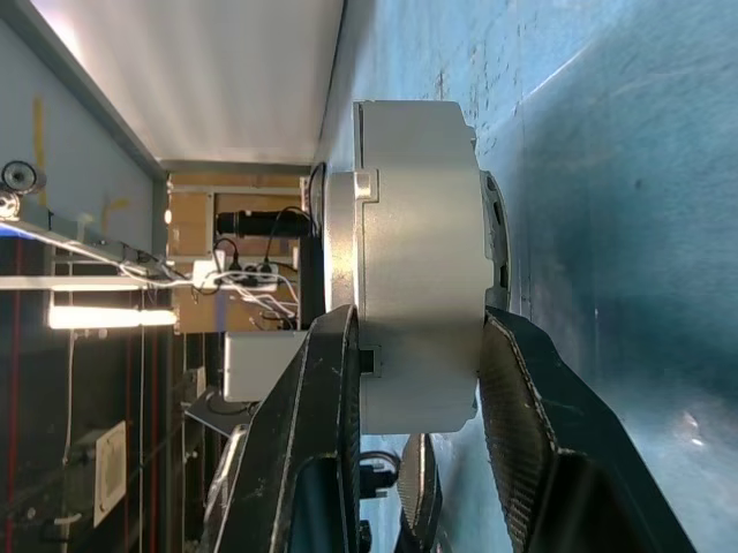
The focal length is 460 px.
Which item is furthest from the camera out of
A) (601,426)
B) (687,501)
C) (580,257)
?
(580,257)

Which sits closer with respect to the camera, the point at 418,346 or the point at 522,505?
the point at 522,505

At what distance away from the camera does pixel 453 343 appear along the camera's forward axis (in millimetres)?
91

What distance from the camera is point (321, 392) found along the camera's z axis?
7.0 centimetres

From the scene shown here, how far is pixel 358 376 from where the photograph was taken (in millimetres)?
86

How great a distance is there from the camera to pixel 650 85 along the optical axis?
9.8cm

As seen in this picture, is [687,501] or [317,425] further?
[687,501]

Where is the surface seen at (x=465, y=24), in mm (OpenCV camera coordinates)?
(47, -118, 209)

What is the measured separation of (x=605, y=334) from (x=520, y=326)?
41mm

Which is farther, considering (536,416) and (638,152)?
(638,152)

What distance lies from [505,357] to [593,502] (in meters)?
0.025

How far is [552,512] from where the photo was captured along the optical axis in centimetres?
6.3

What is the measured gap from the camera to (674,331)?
9.1 centimetres

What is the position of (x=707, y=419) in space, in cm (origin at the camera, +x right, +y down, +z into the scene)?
(6.4, 2.6, 8.5)

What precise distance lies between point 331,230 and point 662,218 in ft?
0.233

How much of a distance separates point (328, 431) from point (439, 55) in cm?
23.8

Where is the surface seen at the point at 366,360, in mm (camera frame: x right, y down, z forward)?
(0, 16, 93)

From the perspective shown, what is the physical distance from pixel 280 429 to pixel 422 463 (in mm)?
189

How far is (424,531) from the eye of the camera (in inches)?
8.74

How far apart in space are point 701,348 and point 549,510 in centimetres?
4.8

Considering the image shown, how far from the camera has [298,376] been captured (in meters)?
0.073

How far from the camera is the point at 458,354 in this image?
3.60 inches

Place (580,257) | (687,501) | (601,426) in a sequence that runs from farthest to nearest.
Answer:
(580,257)
(687,501)
(601,426)
